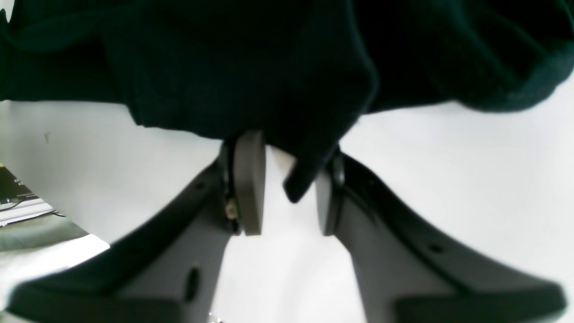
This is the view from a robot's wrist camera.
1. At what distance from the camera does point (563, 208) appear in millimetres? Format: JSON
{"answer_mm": 96}
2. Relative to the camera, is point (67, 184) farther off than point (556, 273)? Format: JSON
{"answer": true}
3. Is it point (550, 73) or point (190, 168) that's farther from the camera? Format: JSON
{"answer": "point (190, 168)"}
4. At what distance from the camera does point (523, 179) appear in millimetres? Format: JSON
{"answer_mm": 101}
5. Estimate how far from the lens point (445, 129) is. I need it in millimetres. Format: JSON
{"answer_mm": 113}
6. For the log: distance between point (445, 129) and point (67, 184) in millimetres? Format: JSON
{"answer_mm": 403}
